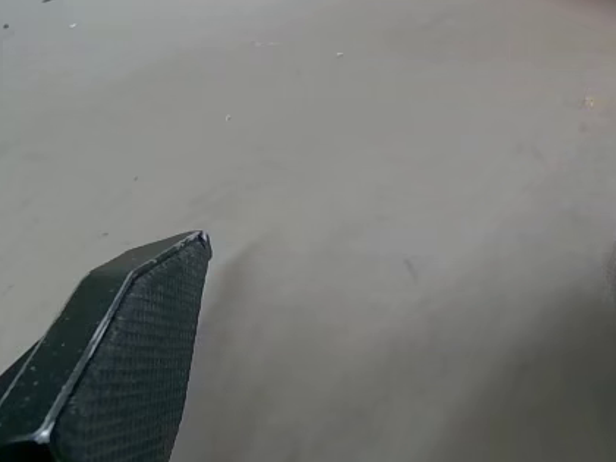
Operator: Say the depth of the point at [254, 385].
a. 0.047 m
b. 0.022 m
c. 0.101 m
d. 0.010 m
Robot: c
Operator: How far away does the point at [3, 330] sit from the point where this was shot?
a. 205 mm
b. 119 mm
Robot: b
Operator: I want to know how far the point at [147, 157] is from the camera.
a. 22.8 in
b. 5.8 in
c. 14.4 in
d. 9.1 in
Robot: b
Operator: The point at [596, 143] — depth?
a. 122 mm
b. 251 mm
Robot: a
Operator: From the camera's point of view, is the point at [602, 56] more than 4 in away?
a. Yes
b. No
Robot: a
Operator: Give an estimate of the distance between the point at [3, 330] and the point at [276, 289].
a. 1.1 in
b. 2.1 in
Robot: b
